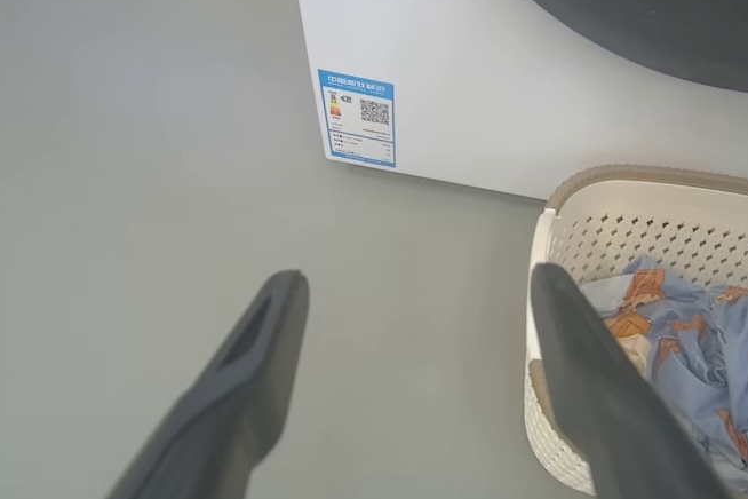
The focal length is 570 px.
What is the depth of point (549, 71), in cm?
41.2
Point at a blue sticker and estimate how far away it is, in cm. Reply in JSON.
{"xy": [357, 96], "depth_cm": 47.2}
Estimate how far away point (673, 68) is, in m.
0.349
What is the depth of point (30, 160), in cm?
55.1
